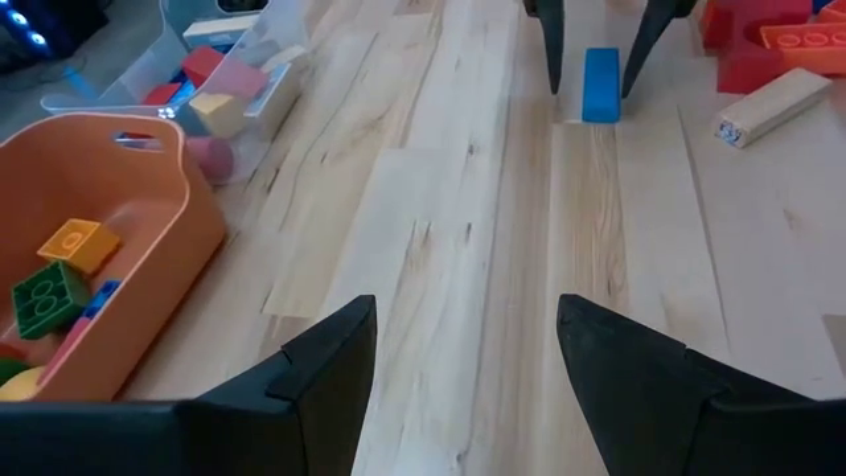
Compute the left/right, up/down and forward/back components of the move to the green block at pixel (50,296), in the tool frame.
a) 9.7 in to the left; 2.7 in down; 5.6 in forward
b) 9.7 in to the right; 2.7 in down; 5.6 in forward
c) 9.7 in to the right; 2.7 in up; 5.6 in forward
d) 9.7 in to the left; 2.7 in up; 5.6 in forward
a) 9.7 in to the left; 2.7 in down; 5.6 in forward
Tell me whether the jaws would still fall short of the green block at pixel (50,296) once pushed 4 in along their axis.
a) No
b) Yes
b) Yes
